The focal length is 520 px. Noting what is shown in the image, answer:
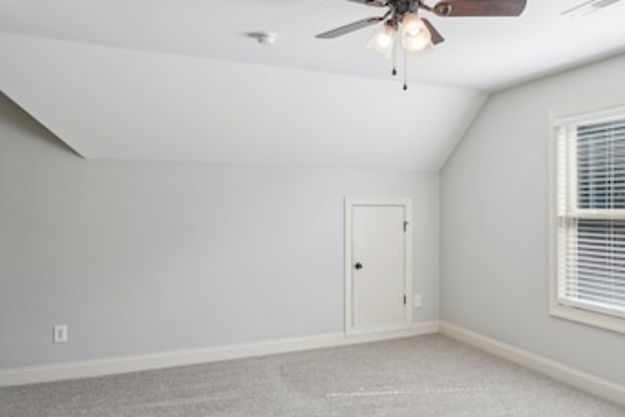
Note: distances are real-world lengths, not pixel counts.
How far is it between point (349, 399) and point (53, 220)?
267cm

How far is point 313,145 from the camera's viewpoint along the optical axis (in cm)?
471

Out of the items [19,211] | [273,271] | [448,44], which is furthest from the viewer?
[273,271]

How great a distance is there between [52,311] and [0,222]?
2.57 feet

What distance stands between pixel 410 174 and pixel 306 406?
2748 mm

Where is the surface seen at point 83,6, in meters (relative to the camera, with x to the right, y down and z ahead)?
(-1.23, -1.09, 2.82)

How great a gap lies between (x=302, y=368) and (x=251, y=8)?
2.91 meters

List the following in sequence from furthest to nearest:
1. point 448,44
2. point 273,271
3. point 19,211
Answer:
point 273,271 → point 19,211 → point 448,44

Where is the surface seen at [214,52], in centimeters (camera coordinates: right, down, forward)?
(-67, -108, 360)

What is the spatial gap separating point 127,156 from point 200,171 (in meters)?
0.61

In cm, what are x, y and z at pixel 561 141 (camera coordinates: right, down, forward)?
(198, -53, 400)

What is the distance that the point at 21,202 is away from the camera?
4.06m

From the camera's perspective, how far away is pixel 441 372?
4217 mm

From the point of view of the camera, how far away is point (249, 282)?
4774mm

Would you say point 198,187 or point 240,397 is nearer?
point 240,397

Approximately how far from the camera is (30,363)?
4.08 metres

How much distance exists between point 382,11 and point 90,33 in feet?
5.93

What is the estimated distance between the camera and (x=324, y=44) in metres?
3.38

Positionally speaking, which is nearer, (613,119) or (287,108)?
(613,119)

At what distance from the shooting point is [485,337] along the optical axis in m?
4.81

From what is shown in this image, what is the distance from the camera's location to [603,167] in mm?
3727

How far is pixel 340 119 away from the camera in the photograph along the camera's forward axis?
4.52m

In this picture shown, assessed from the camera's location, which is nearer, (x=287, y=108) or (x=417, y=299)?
(x=287, y=108)
